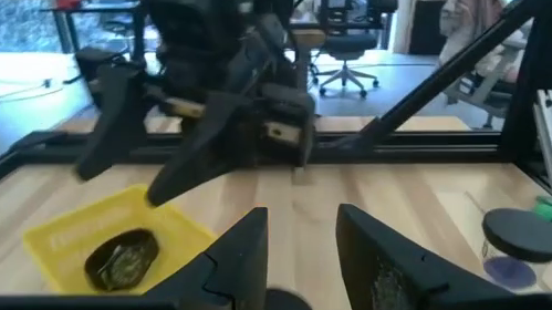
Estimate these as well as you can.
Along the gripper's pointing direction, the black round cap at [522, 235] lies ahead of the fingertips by 3.8 inches.
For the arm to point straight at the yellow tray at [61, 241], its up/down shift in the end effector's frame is 4.8 inches down.
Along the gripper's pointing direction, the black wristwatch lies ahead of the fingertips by 6.3 inches.
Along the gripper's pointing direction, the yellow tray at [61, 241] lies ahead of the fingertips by 6.8 inches.
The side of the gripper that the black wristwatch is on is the left.
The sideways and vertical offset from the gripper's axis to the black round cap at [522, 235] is 5.7 inches to the right and 2.6 inches down.
